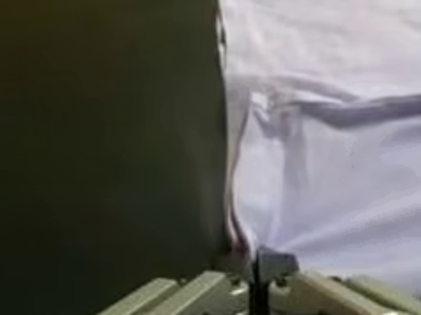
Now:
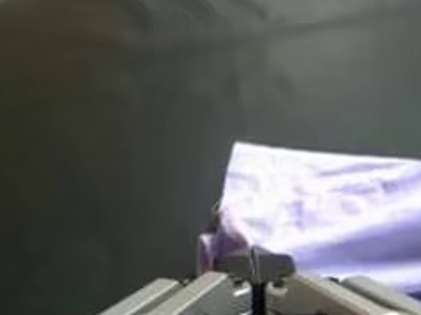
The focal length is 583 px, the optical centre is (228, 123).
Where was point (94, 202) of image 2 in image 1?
[91, 121]
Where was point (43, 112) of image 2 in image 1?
[51, 49]
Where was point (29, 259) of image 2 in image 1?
[23, 169]
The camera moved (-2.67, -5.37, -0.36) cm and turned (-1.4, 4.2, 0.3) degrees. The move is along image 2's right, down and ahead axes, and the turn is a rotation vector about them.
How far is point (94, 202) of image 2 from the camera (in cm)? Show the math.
In image 1: (91, 121)
Lens distortion: small
Corrected for the turn = (91, 121) rotated by (1.4, -4.2, -0.3) degrees = (45, 107)
Shift in y = 107 − 202 = -95 px
Pixels from centre = 107 − 123 = -16 px
Depth = (focal length × move down − pixels from centre × move ahead) ÷ shift = (583 × (-5.37) − (-16) × (-0.36)) ÷ (-95) = (-3130.71 − 5.76) ÷ (-95) = -3136.47 ÷ (-95) = 33.0 cm
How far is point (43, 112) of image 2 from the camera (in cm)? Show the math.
In image 1: (51, 49)
Lens distortion: small
Corrected for the turn = (51, 49) rotated by (1.4, -4.2, -0.3) degrees = (2, 33)
Shift in y = 33 − 112 = -79 px
Pixels from centre = 33 − 123 = -90 px
Depth = (focal length × move down − pixels from centre × move ahead) ÷ shift = (583 × (-5.37) − (-90) × (-0.36)) ÷ (-79) = (-3130.71 − 32.4) ÷ (-79) = -3163.11 ÷ (-79) = 40.0 cm
